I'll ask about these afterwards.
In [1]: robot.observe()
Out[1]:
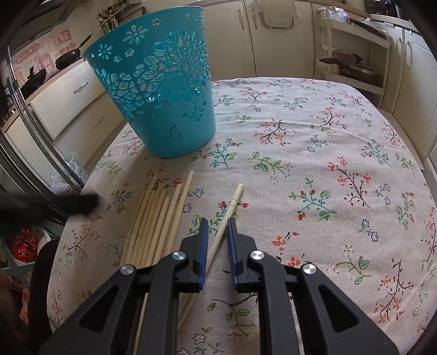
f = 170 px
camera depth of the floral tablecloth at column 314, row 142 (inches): 7
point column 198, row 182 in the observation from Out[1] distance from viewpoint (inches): 7
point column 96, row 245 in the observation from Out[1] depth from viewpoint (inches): 5
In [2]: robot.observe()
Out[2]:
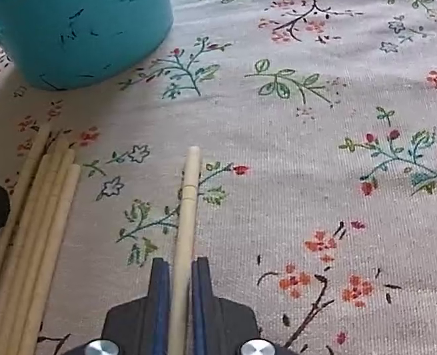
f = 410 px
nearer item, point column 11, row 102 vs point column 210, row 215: point column 210, row 215
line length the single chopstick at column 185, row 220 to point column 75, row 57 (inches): 4
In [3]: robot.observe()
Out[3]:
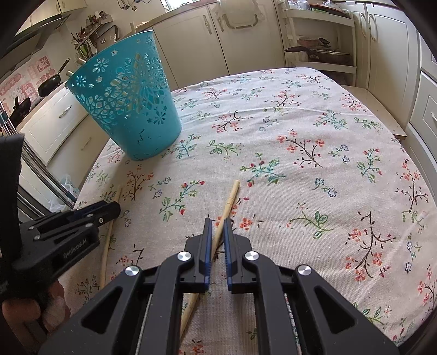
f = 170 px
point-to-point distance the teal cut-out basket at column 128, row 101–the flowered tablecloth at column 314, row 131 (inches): 8
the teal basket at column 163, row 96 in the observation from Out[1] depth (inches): 5
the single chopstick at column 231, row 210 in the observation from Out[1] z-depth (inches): 5
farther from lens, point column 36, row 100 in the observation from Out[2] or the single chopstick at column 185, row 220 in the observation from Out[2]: point column 36, row 100 in the observation from Out[2]
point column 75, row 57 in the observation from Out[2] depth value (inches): 7
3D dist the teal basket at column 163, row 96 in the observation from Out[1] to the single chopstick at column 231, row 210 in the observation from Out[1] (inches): 5
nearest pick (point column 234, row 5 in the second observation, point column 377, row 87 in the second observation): point column 377, row 87 in the second observation
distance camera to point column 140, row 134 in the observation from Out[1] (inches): 7
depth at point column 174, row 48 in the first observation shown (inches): 4
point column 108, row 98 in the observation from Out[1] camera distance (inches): 40
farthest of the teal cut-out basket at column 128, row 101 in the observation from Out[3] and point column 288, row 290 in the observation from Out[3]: teal cut-out basket at column 128, row 101 in the observation from Out[3]
